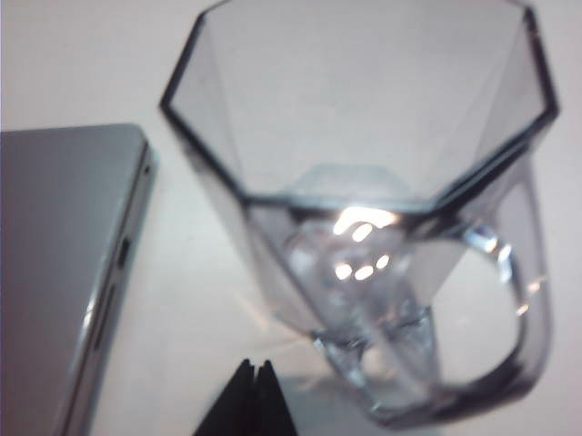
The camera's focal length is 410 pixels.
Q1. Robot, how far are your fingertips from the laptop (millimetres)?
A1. 138

